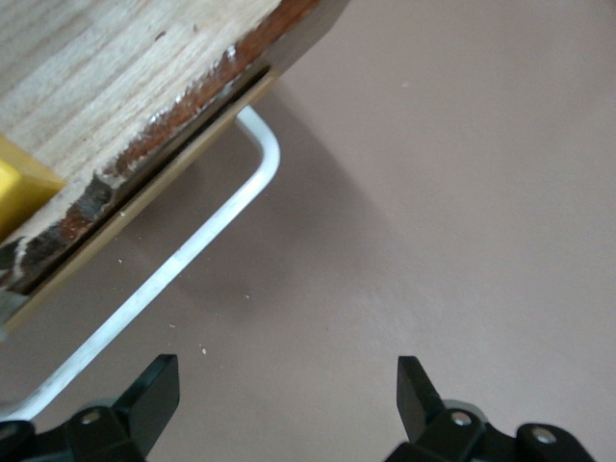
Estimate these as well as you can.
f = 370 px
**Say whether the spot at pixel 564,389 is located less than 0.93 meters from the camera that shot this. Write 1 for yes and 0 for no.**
1

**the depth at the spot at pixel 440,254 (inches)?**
14.0 inches

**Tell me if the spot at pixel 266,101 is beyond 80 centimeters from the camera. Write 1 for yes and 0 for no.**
0

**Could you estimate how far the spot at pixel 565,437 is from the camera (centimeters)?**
9.5 centimeters

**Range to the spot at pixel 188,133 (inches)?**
5.6 inches

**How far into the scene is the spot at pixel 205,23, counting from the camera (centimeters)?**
18.7 centimeters

